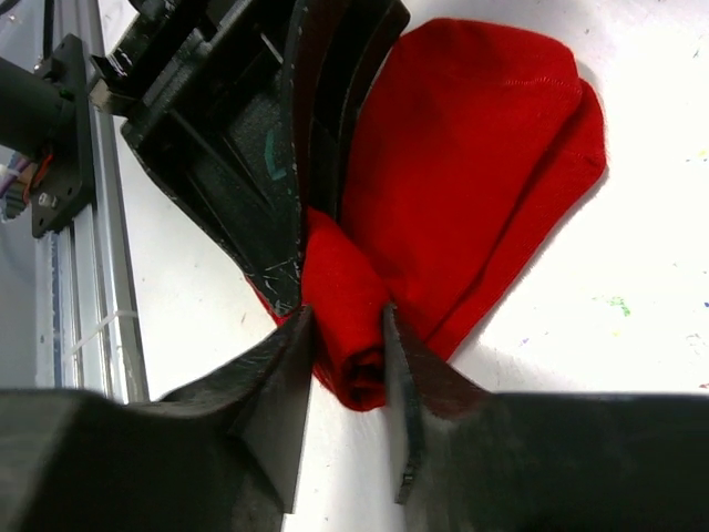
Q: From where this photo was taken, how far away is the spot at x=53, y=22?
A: 45.8 cm
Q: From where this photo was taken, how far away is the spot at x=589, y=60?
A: 14.9 cm
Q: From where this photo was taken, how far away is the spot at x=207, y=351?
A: 21.4 cm
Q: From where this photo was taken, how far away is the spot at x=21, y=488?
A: 3.0 cm
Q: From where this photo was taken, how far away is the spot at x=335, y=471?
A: 16.2 cm
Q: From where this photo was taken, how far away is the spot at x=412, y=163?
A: 16.9 cm
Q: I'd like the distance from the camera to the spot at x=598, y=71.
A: 14.6 cm
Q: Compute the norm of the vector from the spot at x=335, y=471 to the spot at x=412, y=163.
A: 12.0 cm
